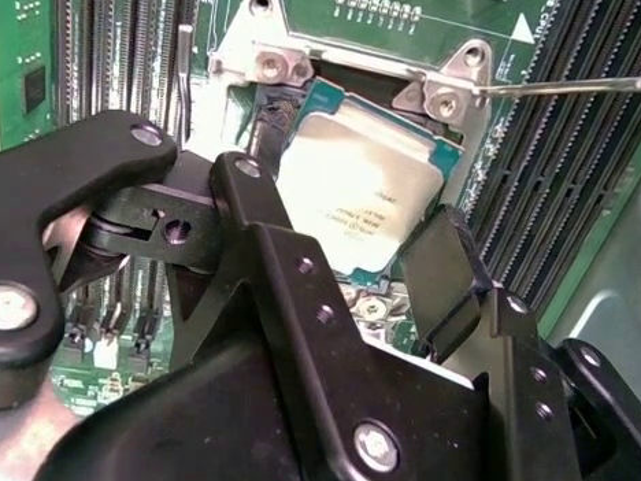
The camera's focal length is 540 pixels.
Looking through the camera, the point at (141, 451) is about 0.057 m away.
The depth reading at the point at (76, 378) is 0.195 m.
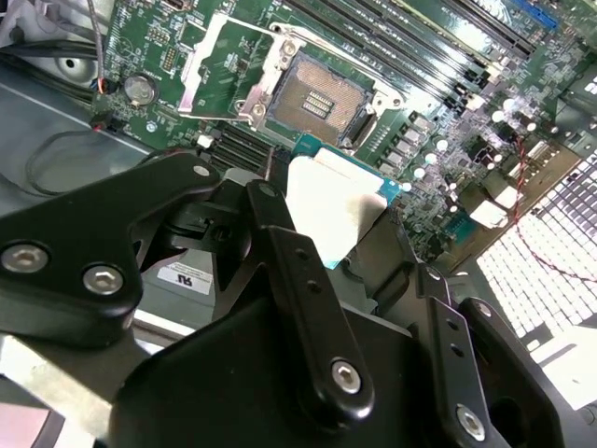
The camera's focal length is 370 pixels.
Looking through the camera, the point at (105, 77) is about 0.255 m away.
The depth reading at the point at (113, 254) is 0.069 m.
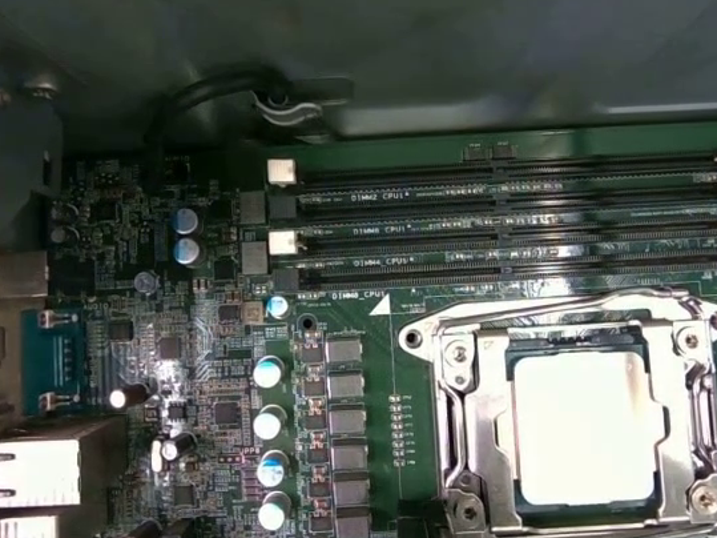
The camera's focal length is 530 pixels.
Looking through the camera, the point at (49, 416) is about 0.155 m away.
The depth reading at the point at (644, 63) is 0.130 m.
